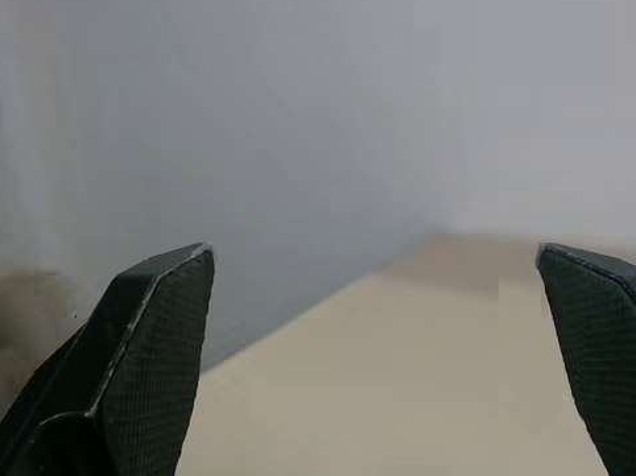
Which object lies further away from the lens, the surface at 81,354 or the surface at 375,149?

The surface at 375,149.

What's the camera's distance to the surface at 626,459?

2.9 inches.

Quick one: depth of the surface at 304,152?

32.5 inches.

What is the depth value of the surface at 272,56?

31.6 inches.

